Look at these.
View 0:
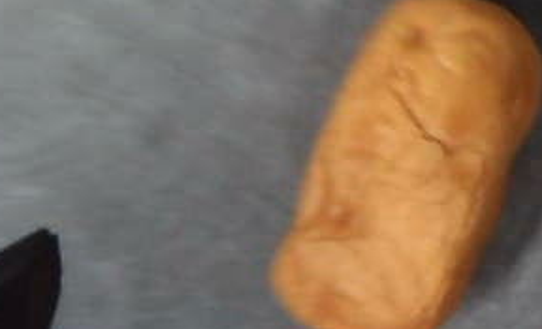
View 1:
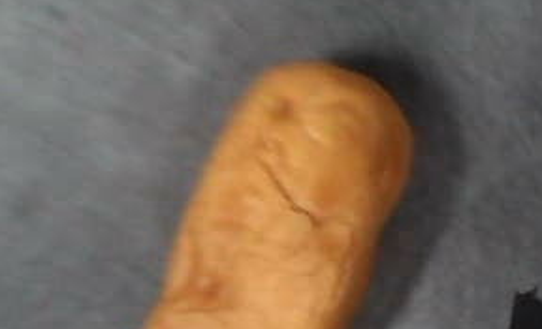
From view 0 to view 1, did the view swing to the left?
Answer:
No
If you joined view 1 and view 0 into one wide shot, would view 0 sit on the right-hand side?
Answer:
No
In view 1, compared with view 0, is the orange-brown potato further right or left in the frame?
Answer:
Left
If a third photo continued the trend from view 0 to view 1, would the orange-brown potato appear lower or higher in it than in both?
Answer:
Lower
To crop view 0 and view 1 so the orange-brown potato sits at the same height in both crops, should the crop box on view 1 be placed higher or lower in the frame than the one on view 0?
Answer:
Lower
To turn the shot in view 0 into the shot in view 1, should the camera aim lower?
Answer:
No
